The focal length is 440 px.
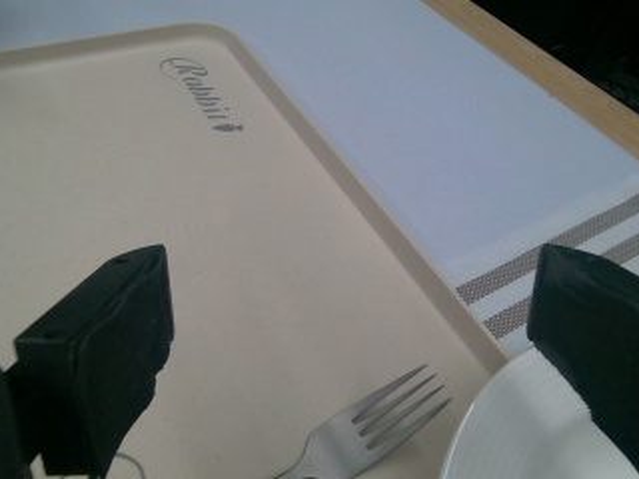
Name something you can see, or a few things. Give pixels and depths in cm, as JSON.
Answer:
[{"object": "fork", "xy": [378, 420], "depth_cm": 18.8}]

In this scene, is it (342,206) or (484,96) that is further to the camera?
(484,96)

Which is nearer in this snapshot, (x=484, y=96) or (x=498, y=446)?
(x=498, y=446)

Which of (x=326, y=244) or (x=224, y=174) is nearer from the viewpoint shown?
(x=326, y=244)

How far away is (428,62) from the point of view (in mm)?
389

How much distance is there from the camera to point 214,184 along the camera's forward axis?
0.26 metres

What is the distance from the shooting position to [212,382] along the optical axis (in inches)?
7.49

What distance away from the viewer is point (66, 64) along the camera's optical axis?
319mm

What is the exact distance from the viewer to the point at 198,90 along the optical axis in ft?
1.04

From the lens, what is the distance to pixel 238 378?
0.633 ft

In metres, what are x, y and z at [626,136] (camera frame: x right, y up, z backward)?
(0.260, 0.087, -0.371)

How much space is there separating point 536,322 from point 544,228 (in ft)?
0.70

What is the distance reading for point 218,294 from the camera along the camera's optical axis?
0.713 ft

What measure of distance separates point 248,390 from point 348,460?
51 mm

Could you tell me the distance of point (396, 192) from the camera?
0.28m

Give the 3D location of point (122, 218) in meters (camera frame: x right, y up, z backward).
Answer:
(-0.109, 0.012, -0.238)

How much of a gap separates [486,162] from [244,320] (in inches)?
8.20
